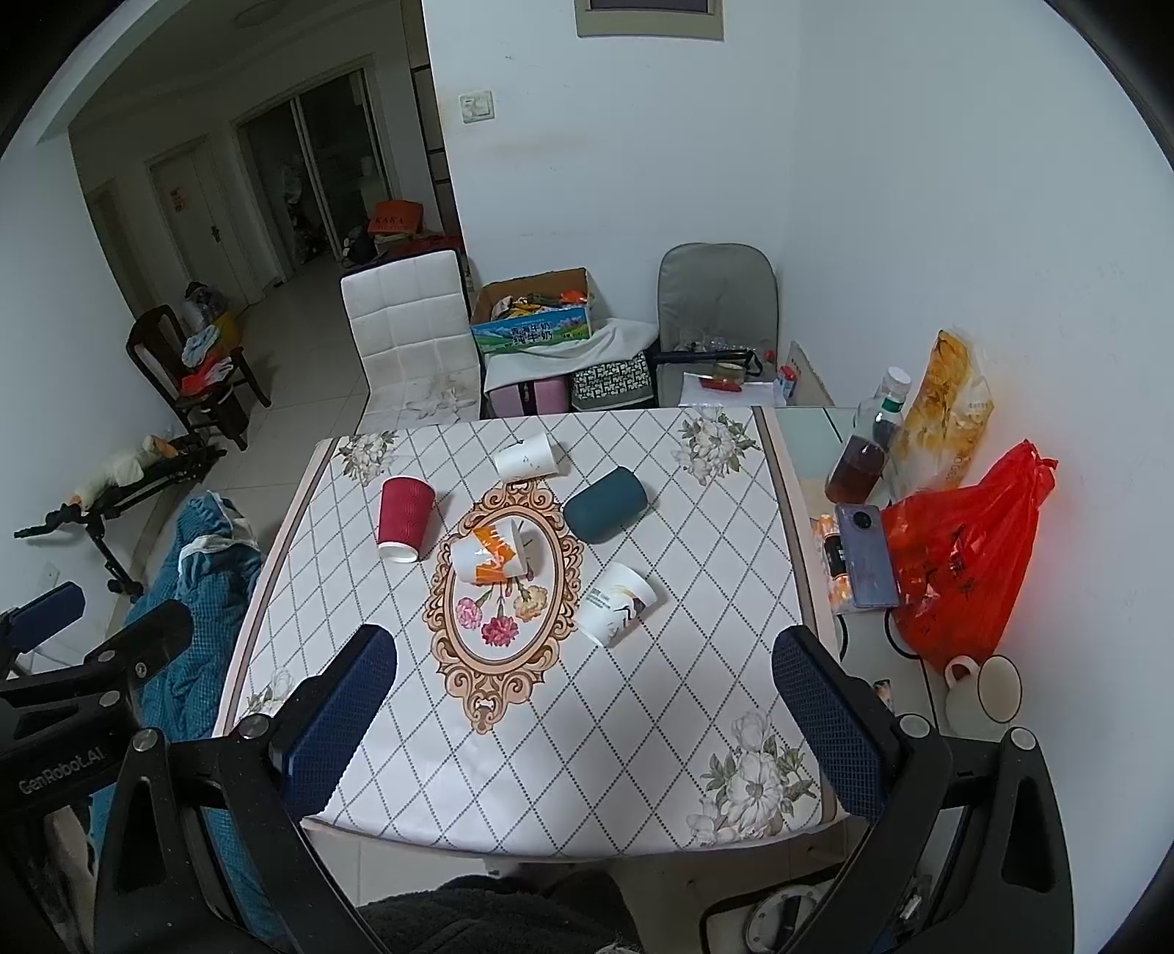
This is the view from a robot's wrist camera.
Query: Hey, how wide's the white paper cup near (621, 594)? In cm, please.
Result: 6.4 centimetres
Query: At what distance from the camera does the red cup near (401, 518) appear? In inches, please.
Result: 22.6 inches
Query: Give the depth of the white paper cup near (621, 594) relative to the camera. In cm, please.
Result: 52.7 centimetres
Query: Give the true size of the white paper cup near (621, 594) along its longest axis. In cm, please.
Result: 9.7 centimetres
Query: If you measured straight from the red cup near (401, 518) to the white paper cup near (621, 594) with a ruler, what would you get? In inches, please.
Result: 12.1 inches
